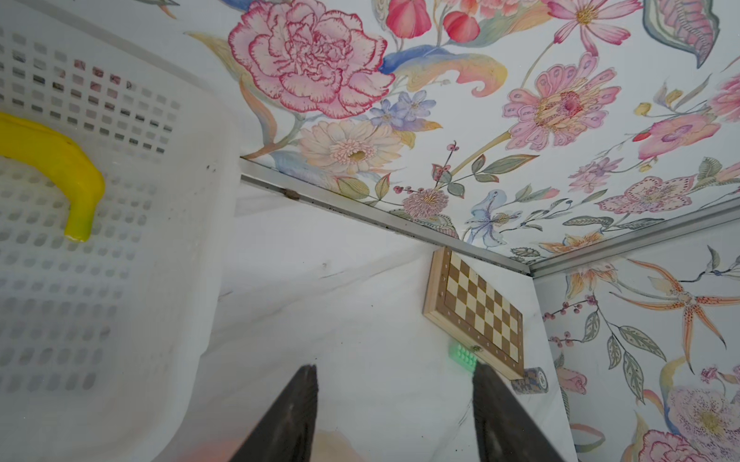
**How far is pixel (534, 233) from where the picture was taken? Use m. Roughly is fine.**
0.69 m or so.

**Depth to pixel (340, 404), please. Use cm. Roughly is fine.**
Depth: 38 cm.

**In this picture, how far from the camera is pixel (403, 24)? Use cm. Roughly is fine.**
It's roughly 28 cm from the lens.

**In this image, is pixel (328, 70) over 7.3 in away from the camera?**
yes

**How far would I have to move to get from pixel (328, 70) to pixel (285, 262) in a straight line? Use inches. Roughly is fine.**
Close to 8 in.

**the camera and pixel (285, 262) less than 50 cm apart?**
yes

